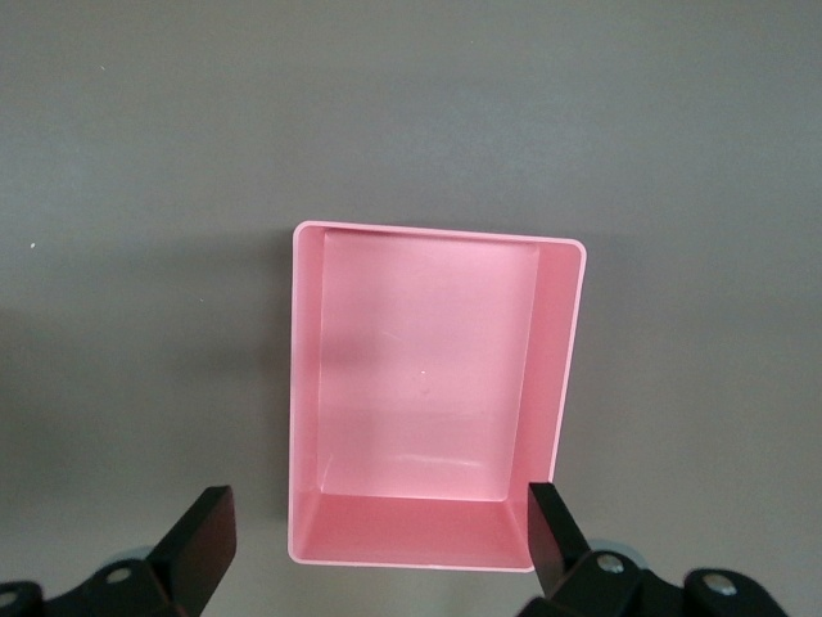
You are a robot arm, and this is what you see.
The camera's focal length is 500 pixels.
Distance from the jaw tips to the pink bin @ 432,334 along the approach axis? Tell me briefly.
Roughly 36.1 cm ahead of the tips.
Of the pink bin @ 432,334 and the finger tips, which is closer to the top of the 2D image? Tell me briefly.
The pink bin @ 432,334 is closer to the top edge than the finger tips.
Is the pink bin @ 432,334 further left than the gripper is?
nope
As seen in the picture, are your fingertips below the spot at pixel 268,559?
Nope.
